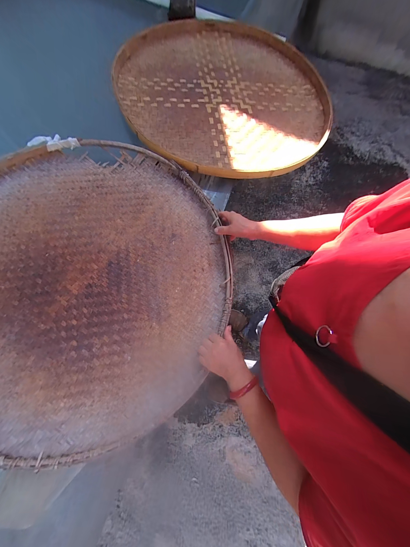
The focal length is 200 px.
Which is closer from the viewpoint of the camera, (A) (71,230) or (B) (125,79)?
(A) (71,230)

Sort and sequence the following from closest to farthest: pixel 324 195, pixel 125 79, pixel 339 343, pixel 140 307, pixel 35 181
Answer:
1. pixel 339 343
2. pixel 140 307
3. pixel 35 181
4. pixel 125 79
5. pixel 324 195

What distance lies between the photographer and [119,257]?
577 millimetres

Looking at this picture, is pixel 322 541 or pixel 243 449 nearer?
pixel 322 541

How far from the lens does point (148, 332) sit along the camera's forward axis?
1.738 ft

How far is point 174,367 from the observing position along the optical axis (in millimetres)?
508

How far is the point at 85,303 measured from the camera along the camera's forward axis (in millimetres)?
532

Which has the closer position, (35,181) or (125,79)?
(35,181)

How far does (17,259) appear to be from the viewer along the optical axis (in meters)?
0.55

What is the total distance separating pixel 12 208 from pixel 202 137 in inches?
25.45

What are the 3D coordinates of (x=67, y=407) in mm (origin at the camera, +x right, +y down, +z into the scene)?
(-314, 305, 464)

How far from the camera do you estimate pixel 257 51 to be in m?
0.97

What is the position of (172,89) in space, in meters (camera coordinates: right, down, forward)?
(-0.128, -0.735, 0.809)

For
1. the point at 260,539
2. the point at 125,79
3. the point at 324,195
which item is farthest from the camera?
the point at 324,195

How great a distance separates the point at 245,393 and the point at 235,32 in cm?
157.2

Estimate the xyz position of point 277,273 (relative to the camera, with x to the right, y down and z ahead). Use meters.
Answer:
(0.508, 0.001, 1.413)

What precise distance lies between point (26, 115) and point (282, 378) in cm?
233.5

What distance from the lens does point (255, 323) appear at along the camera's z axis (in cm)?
115.7

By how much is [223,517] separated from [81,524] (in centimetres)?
67.7

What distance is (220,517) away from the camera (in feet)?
3.29

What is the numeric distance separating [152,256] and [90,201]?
0.26 metres

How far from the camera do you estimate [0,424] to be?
43.8 centimetres

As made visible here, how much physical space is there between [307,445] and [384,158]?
2.48 meters
